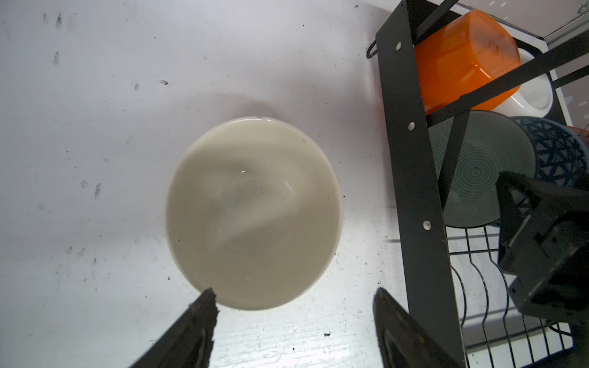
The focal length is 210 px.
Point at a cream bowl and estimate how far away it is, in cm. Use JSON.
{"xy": [255, 214], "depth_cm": 19.4}
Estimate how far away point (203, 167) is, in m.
0.139
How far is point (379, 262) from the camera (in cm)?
23.6
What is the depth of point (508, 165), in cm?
19.7
